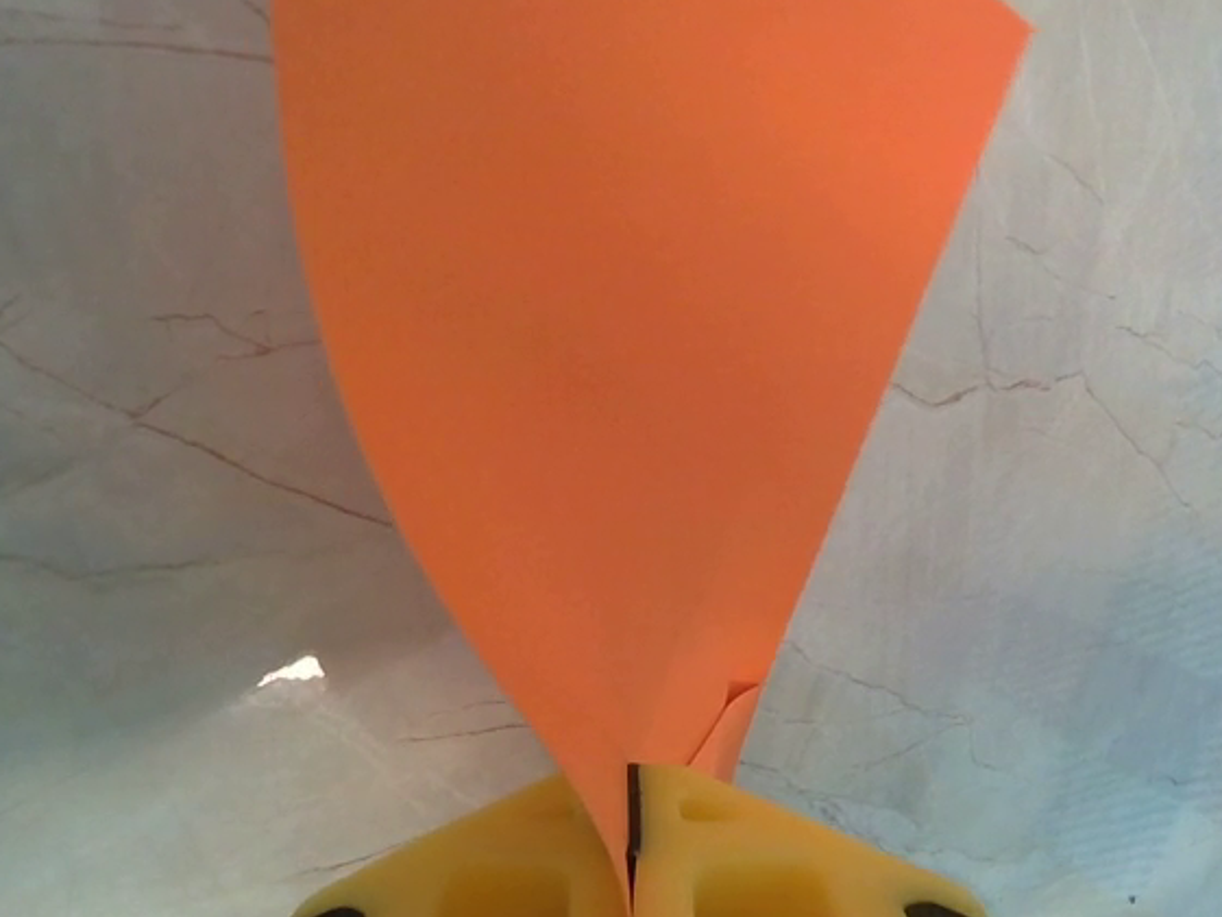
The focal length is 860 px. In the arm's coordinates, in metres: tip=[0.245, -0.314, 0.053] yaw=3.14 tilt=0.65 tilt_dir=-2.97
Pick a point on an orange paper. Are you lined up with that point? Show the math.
Orange paper: pixel (624, 212)
Where the gripper would land if lowered straight down: (476, 672)
Offset right in the image ≈ 0.019 m
Offset up in the image ≈ 0.061 m
Image right, in the arm's axes = (cos(yaw), sin(yaw)) = (cos(3.14), sin(3.14)) = (-1.000, 0.002)
Image up, in the arm's axes = (-sin(yaw), cos(yaw)) = (-0.002, -1.000)
Move = offset right × image right + offset up × image up = 0.019 × (-1.000, 0.002) + 0.061 × (-0.002, -1.000) = (-0.019, -0.061) m
Target = tip + move = (0.245, -0.314) + (-0.019, -0.061) = (0.226, -0.375) m
Distance to move = √((-0.019)² + (-0.061)²) = 0.064 m
Lined up (within 0.02 m)? 0.064 ≥ 0.02, so no
